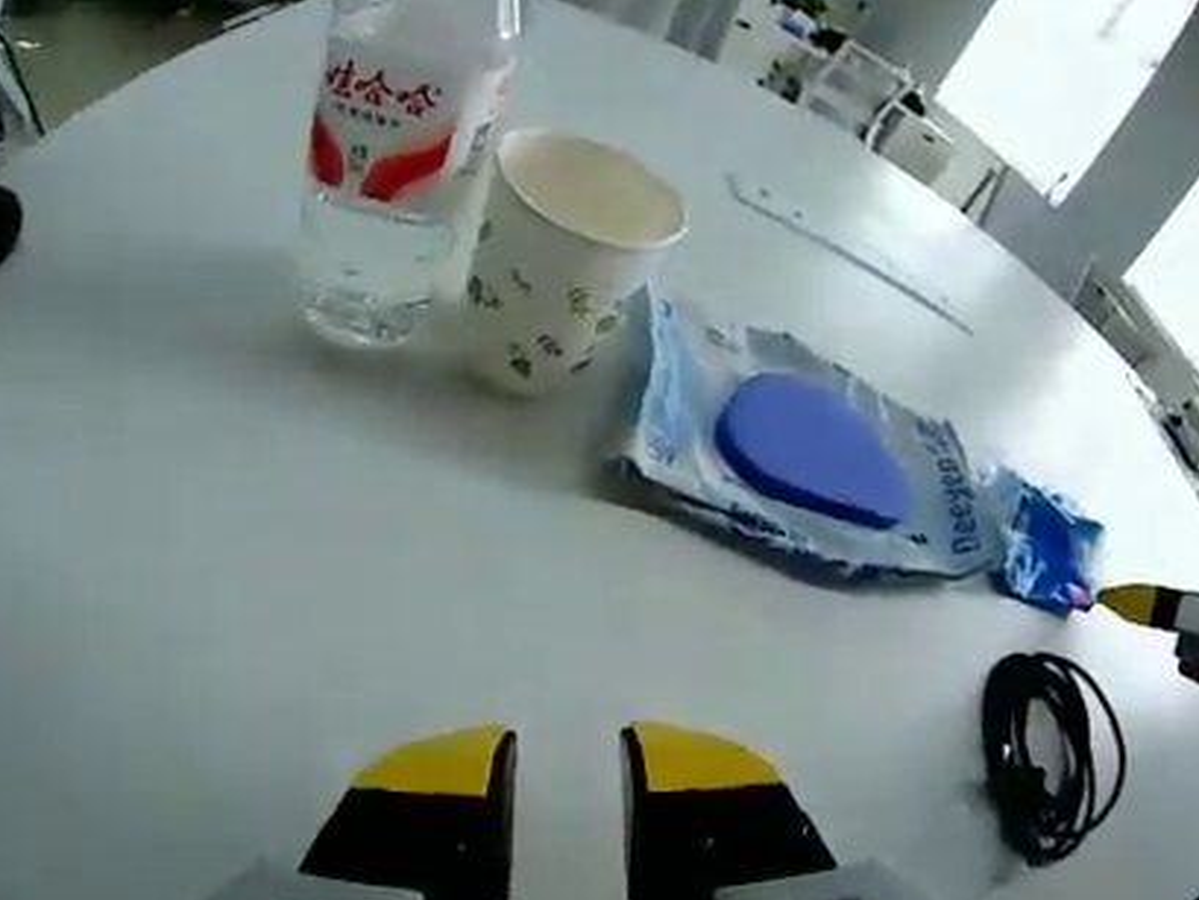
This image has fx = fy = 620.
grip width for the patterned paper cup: 2.1 inches
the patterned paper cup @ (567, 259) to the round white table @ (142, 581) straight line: 5.9 inches
